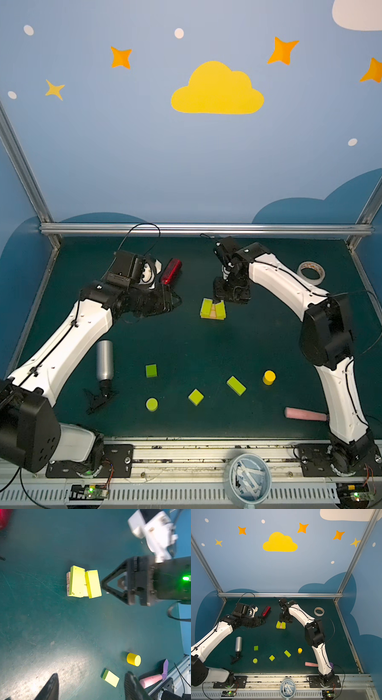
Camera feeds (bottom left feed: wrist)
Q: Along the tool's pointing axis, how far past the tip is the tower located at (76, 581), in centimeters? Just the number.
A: 21.0
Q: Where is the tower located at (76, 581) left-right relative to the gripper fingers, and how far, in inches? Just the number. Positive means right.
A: -1.2
